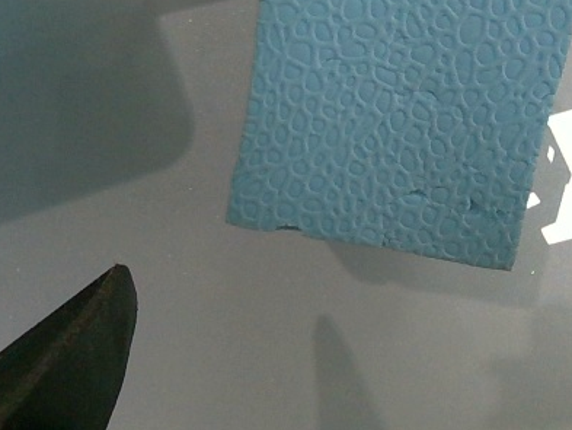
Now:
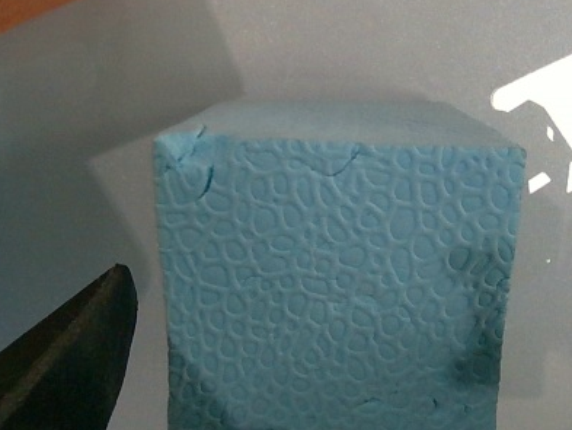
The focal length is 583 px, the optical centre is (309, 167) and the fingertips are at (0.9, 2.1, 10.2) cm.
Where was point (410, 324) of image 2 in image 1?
[462, 124]
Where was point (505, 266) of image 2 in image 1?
[553, 81]
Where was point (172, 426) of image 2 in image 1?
[233, 191]
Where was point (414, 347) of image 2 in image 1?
[461, 146]
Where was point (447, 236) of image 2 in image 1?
[507, 47]
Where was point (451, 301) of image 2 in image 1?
[501, 107]
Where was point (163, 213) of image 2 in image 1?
out of view
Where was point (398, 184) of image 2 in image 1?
out of view
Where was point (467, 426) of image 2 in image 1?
[496, 229]
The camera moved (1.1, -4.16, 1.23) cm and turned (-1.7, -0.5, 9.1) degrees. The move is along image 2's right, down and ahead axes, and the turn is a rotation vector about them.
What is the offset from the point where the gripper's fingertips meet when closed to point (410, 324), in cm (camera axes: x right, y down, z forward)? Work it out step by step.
Same point in image 1: (462, 124)
Lens distortion: small
Without the rotation = (462, 124) rotated by (1.7, 0.5, -9.1) degrees = (458, 82)
Disparity in y = 82 - 324 = -242 px
Pixels from centre = 82 - 167 = -85 px
Depth = (focal length * move down - pixels from centre * move ahead) / disparity = (583 * (-4.16) - (-85) * 1.23) / (-242) = (-2425.28 - (-104.55)) / (-242) = -2320.73 / (-242) = 9.6 cm
Right of the camera = (x - centre x) * depth / focal length = (410 - 309) * 9.6 / 583 = 1.7 cm
Down from the camera = (y - centre y) * depth / focal length = (324 - 167) * 9.6 / 583 = 2.6 cm
From the fingertips = (right, down, depth) - fingertips = (1.7, 2.6, 9.6) - (0.9, 2.1, 10.2) = (0.8, 0.5, -0.6) cm
Between the fingers? yes
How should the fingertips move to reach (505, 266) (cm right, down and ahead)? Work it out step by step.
Same point in image 1: (553, 81)
Lens distortion: small
Without the rotation = (553, 81) rotated by (1.7, 0.5, -9.1) degrees = (542, 25)
Disparity in y = 25 - 266 = -241 px
Pixels from centre = 25 - 167 = -142 px
Depth = (focal length * move down - pixels from centre * move ahead) / disparity = (583 * (-4.16) - (-142) * 1.23) / (-241) = (-2425.28 - (-174.66)) / (-241) = -2250.62 / (-241) = 9.3 cm
Right of the camera = (x - centre x) * depth / focal length = (505 - 309) * 9.3 / 583 = 3.1 cm
Down from the camera = (y - centre y) * depth / focal length = (266 - 167) * 9.3 / 583 = 1.6 cm
From the fingertips = (right, down, depth) - fingertips = (3.1, 1.6, 9.3) - (0.9, 2.1, 10.2) = (2.2, -0.5, -0.9) cm
Between the fingers? maybe
